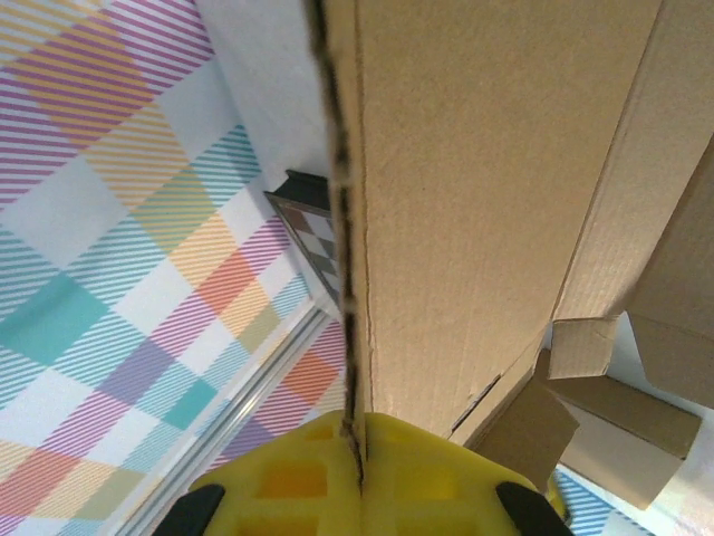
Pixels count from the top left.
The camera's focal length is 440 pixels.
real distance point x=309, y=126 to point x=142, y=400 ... 478 millimetres
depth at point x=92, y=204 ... 428 millimetres
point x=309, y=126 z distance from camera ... 433 millimetres
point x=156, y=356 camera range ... 622 millimetres
